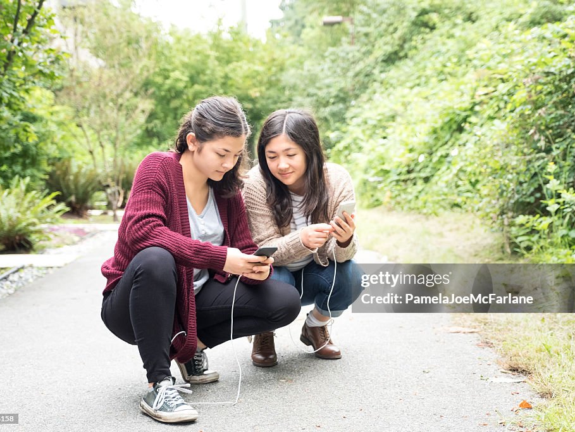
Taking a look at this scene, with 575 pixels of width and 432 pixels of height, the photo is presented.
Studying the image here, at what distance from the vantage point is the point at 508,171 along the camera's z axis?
18.6 feet

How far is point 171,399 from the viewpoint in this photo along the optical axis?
109 inches

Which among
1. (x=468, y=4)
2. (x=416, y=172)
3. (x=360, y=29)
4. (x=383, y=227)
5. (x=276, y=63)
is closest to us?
(x=383, y=227)

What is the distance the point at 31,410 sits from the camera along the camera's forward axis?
2.90 meters

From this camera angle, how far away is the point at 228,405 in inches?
116

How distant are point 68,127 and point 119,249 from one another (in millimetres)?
13955

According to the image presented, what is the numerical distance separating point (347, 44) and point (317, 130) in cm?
1826

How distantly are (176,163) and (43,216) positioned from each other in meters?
5.79

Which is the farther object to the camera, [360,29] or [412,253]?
[360,29]

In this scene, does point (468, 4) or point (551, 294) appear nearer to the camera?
point (551, 294)

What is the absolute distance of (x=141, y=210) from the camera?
2.84 meters

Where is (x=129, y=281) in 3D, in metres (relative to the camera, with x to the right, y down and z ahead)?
(-0.68, 0.28, 2.79)

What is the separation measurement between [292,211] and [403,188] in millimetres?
7851

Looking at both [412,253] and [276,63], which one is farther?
[276,63]

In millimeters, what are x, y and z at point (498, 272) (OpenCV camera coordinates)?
(1720, 457, 5275)

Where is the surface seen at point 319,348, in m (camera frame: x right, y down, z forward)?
(0.19, 0.77, 3.75)

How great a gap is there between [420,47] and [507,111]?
11.0 metres

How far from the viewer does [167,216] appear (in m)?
2.97

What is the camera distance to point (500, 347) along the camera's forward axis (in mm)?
3697

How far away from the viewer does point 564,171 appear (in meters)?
5.17

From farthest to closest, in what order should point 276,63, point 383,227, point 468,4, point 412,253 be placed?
point 276,63
point 468,4
point 383,227
point 412,253

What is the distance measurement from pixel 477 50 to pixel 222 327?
33.8 feet

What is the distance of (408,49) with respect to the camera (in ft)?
58.1
